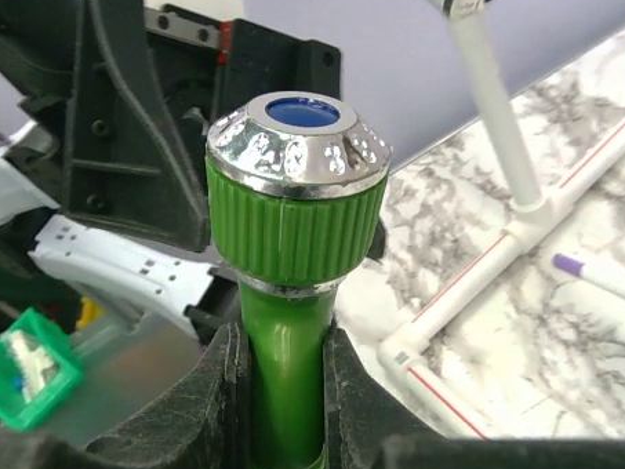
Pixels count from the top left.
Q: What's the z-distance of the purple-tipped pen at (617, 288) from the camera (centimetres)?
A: 45.0 cm
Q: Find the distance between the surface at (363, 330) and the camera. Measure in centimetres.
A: 57.9 cm
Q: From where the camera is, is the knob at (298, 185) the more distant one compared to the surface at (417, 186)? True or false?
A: false
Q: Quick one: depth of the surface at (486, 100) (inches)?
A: 17.0 in
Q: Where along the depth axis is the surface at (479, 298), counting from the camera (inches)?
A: 20.6 in
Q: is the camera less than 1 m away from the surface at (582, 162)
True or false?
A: true
